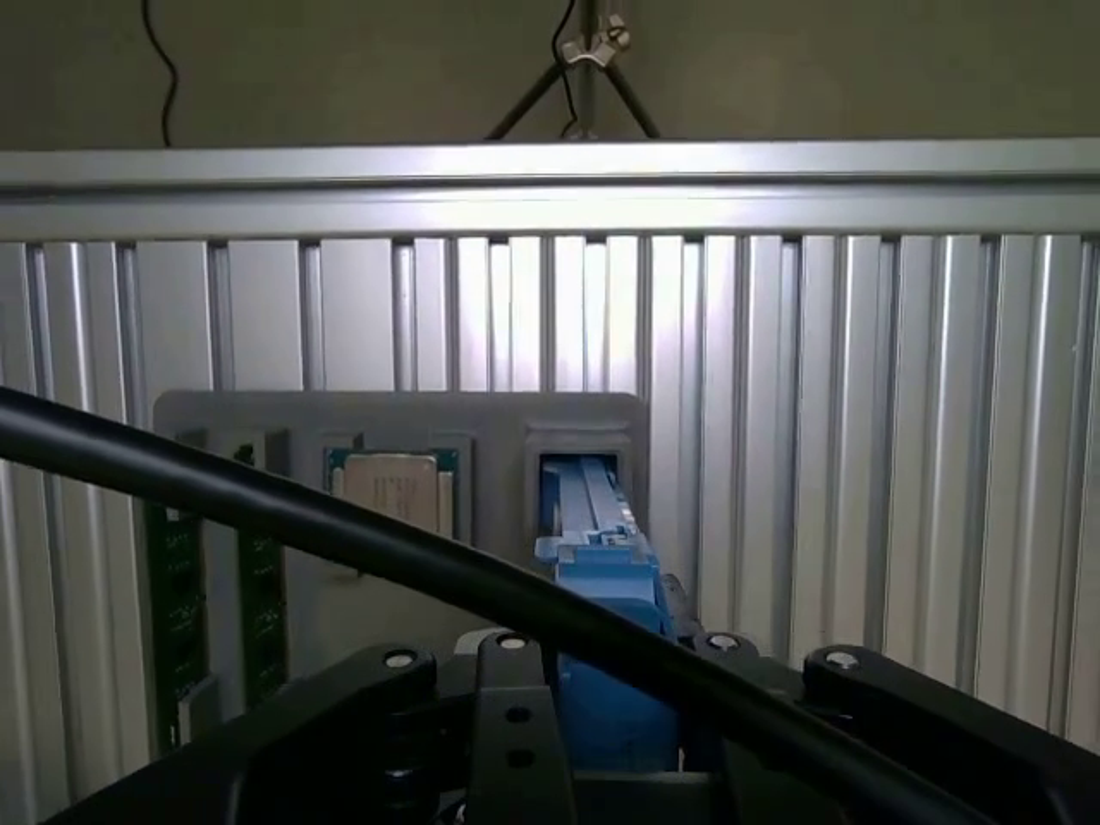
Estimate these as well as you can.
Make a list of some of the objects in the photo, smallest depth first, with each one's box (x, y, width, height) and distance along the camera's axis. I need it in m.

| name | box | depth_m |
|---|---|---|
| green RAM module | [144, 504, 64, 249] | 0.274 |
| green RAM module | [234, 443, 55, 267] | 0.275 |
| gray plastic tray | [155, 392, 493, 283] | 0.278 |
| black tripod | [486, 21, 174, 120] | 0.733 |

